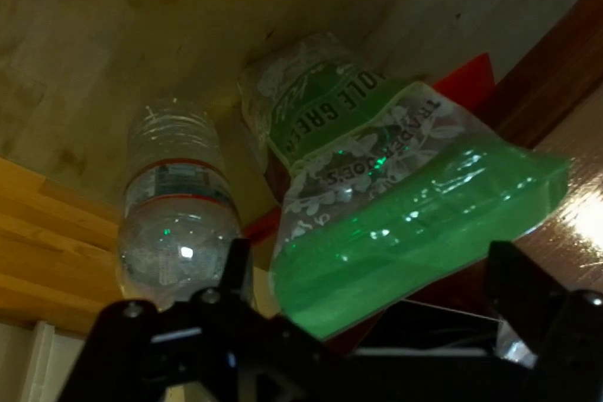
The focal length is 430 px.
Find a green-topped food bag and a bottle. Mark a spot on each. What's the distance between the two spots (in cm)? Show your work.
Green-topped food bag: pixel (402, 186), depth ≈ 17.7 cm
Bottle: pixel (180, 226), depth ≈ 19.5 cm
Offset in the image plane ≈ 9.6 cm
Depth offset = 19.5 − 17.7 = 1.8 cm
Distance = √(offset in the image plane² + depth offset²) = √(9.6² + 1.8²) = 9.8 cm
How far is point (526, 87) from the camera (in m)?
0.224
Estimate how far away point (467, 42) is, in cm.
34.9
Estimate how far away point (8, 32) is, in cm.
26.5
